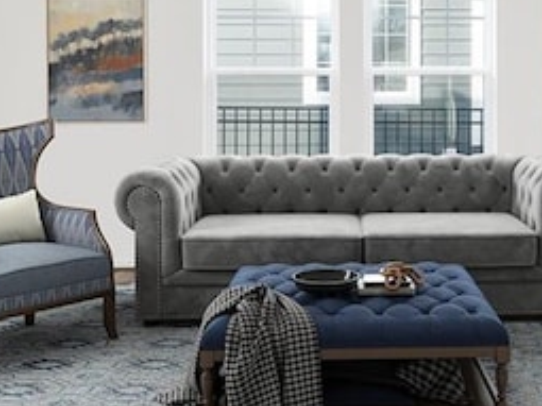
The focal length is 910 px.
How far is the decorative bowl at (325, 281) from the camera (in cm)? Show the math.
Endpoints: (293, 281), (357, 281)
Actual size ~ 26.1 cm
Size in the image = 357 - 293 = 64 px
Depth = focal length * actual size / size in the image = 910 * 26.1 / 64 = 371.1 cm
